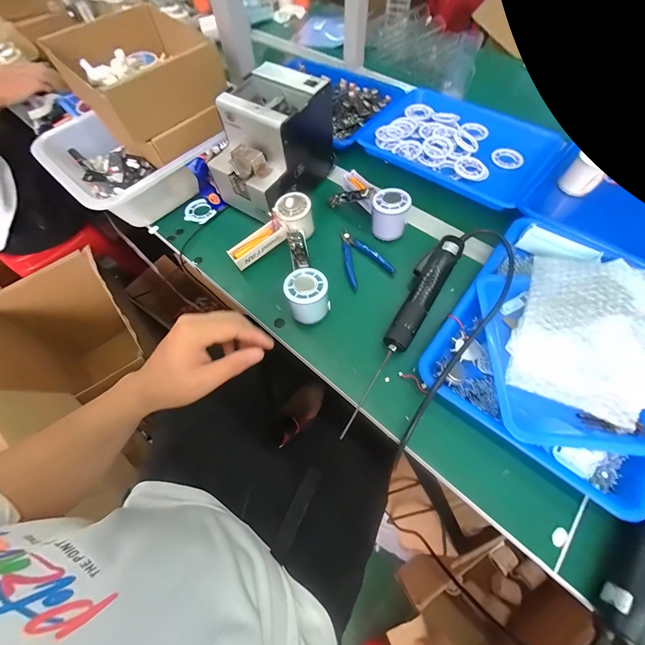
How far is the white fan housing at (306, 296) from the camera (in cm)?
37.8
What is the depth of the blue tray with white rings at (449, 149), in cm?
55.7
